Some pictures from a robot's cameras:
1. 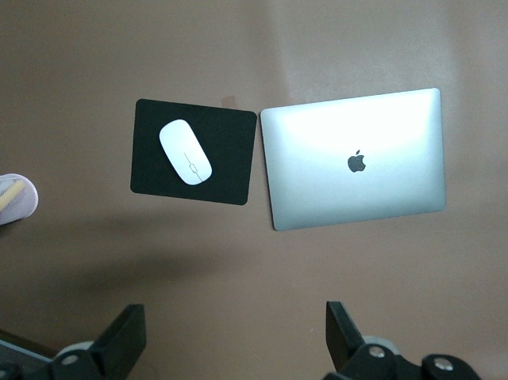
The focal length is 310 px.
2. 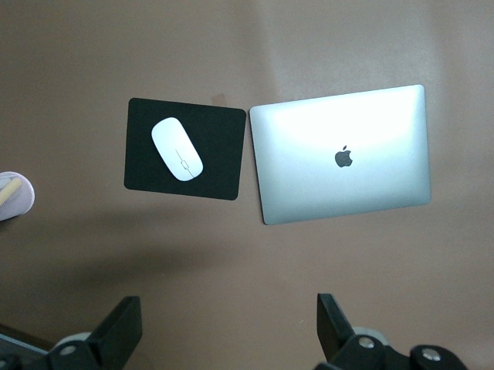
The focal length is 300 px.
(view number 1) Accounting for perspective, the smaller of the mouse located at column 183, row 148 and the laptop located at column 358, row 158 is the mouse.
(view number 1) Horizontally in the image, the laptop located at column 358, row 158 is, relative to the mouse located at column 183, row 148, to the right.
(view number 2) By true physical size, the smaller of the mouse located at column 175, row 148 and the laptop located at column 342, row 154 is the mouse.
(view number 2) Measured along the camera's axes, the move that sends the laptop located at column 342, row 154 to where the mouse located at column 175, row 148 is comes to 28.8cm to the left, 0.8cm up and 1.8cm back.
